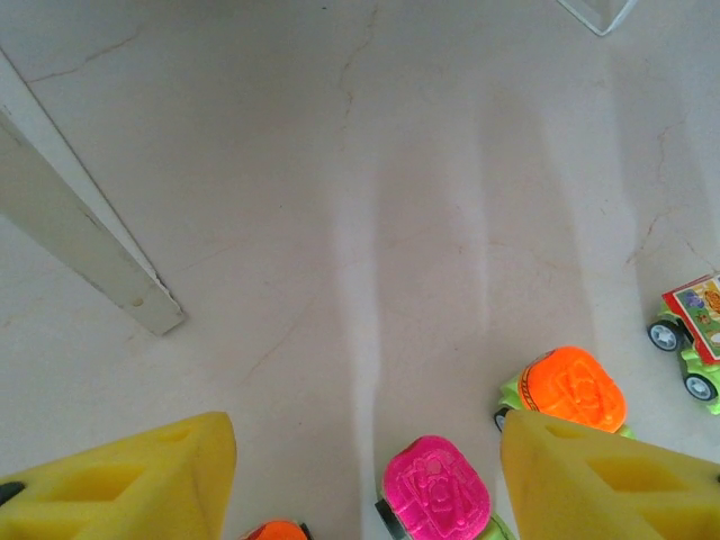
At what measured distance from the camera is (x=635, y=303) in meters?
0.191

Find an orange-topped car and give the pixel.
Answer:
(276, 529)

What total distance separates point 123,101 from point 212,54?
48 millimetres

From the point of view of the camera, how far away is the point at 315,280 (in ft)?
0.579

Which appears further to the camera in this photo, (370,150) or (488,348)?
(370,150)

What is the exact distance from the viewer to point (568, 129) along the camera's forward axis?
0.224m

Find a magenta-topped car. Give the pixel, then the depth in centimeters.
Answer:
[437,489], 12.2 centimeters

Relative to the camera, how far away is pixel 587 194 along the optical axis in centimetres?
21.0

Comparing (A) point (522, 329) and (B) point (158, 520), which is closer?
(B) point (158, 520)

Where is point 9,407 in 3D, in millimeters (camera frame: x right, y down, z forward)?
(-117, 46, 146)

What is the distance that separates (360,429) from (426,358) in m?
0.036

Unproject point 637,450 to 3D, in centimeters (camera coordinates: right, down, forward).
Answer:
(4.5, 3.0, 7.1)

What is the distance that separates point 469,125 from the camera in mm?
217

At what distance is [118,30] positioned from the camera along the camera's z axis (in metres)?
0.212

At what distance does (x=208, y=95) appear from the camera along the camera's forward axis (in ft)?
0.670

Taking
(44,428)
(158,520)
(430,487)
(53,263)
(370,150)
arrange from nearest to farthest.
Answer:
1. (158,520)
2. (430,487)
3. (44,428)
4. (53,263)
5. (370,150)

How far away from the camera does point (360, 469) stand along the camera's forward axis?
15.2 centimetres

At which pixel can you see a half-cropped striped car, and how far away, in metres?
(698, 326), 0.166 metres

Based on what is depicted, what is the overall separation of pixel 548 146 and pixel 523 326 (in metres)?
0.096

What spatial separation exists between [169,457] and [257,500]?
0.086 m
